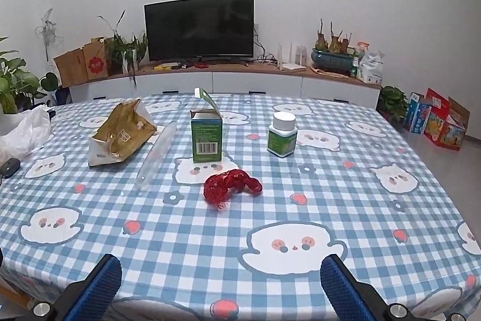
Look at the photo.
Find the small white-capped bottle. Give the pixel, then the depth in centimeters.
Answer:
(282, 134), 39.0cm
